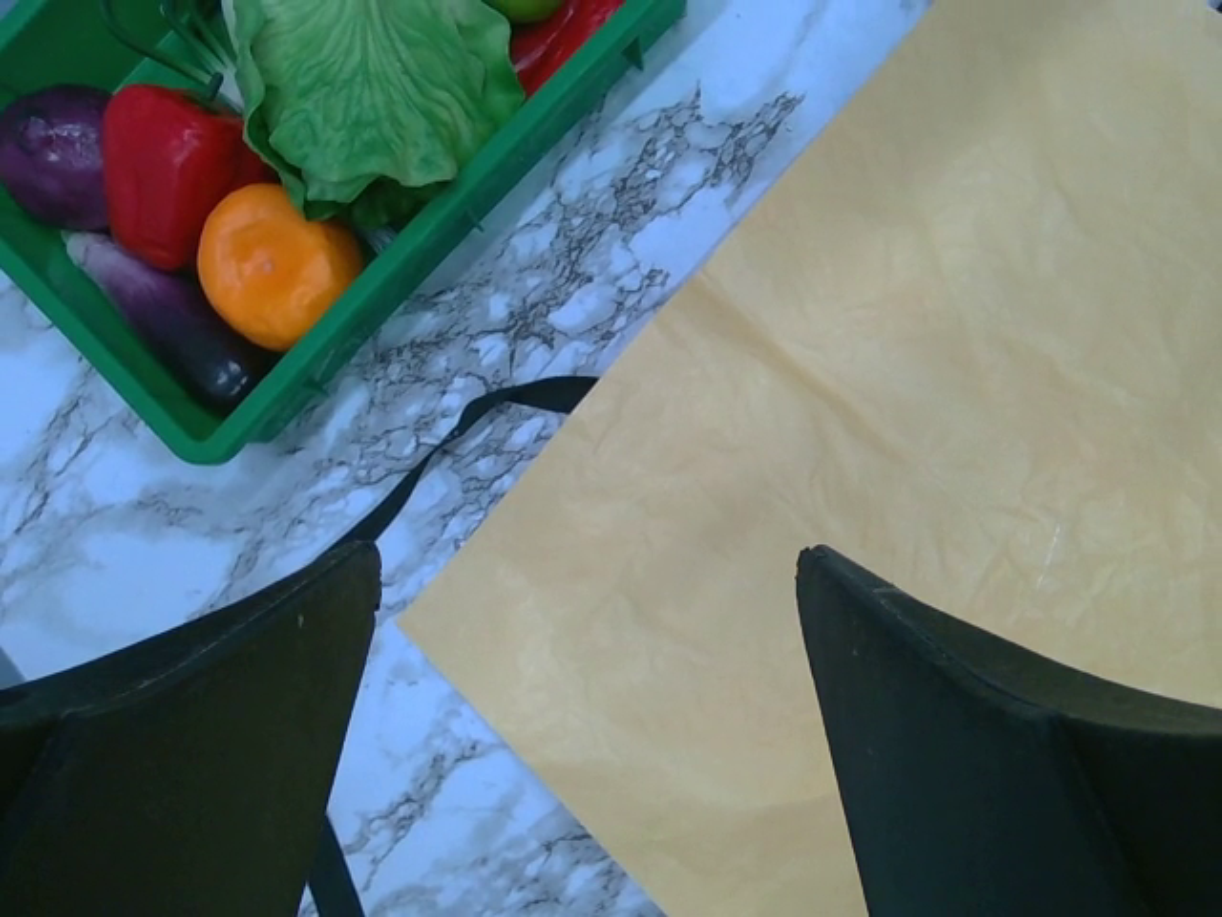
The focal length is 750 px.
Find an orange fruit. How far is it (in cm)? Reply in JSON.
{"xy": [277, 268], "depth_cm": 36.6}
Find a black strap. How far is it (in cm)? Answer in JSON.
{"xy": [558, 392], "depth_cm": 41.2}
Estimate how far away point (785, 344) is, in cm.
39.6
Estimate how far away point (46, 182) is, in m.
0.385
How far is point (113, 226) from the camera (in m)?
0.384
